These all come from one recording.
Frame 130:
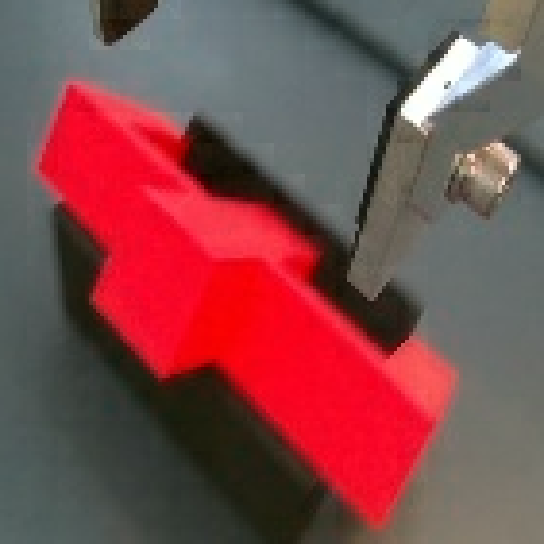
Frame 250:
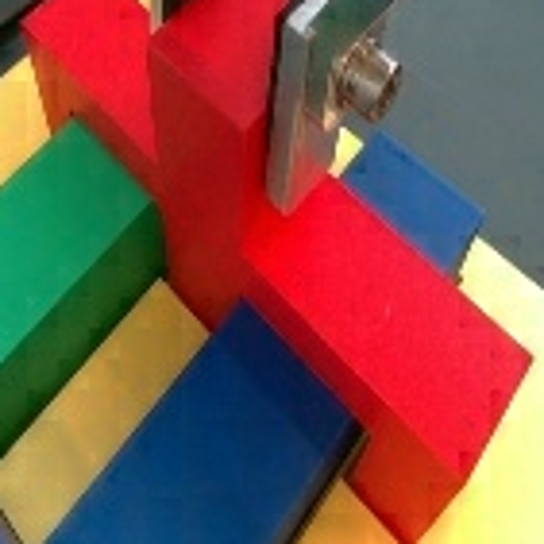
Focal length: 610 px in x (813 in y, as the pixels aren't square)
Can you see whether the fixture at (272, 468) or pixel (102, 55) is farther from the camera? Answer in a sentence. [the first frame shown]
I think pixel (102, 55).
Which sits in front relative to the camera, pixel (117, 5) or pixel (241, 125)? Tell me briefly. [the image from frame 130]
Should be pixel (117, 5).
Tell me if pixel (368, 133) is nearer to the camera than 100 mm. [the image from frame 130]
No
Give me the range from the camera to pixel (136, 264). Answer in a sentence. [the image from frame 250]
That's 184 mm.
